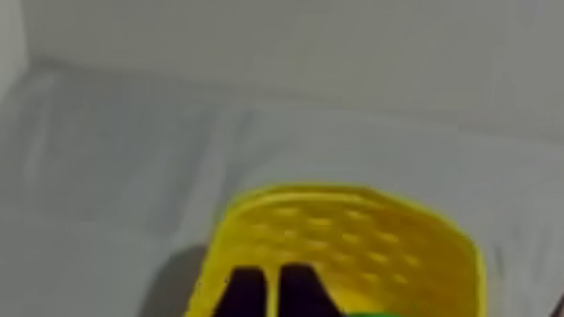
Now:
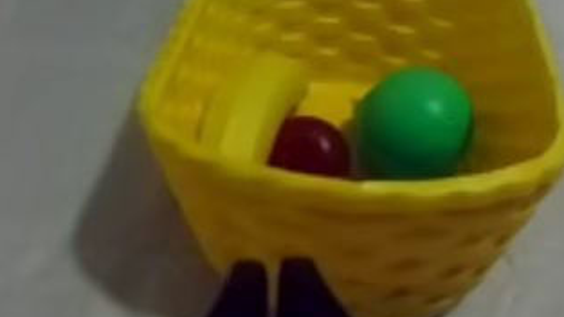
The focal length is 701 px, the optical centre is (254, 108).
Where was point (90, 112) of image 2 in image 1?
[113, 295]
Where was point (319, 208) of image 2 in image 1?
out of view
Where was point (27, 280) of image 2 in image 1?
out of view
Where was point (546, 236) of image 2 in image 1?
out of view
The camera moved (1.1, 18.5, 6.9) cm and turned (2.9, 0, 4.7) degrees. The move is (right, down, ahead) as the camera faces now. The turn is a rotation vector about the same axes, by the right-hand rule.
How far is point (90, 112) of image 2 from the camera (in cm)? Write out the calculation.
In image 1: (113, 295)
Lens distortion: too large to triangulate
Estimated depth ≈ 46.8 cm
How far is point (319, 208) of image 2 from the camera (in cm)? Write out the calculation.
In image 1: out of view, so can't triangulate
Estimated depth ≈ 25.9 cm
